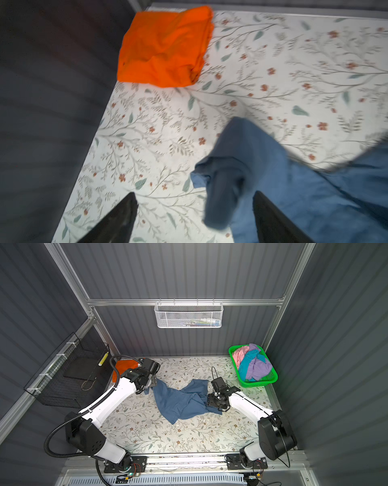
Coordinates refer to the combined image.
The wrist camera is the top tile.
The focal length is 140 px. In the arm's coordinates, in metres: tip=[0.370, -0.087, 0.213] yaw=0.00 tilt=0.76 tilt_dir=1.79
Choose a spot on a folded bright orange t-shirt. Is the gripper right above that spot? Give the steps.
Folded bright orange t-shirt: pixel (164, 48)
Where the gripper would land: (213, 174)
Gap right in the image ≈ -0.109 m
Gap up in the image ≈ 0.287 m
Image right, in the arm's axes = (cos(yaw), sin(yaw)) = (cos(0.00), sin(0.00)) = (1.000, 0.000)
Image up, in the arm's axes = (-sin(yaw), cos(yaw)) = (0.000, 1.000)
Move = gap right × image right + gap up × image up = -0.109 × (1.000, 0.000) + 0.287 × (0.000, 1.000) = (-0.109, 0.287) m
New position = tip + move = (0.370, -0.087) + (-0.109, 0.287) = (0.261, 0.200) m
Length of the move = √((-0.109)² + 0.287²) = 0.307 m
Lined up (within 0.02 m)? 0.307 ≥ 0.02, so no
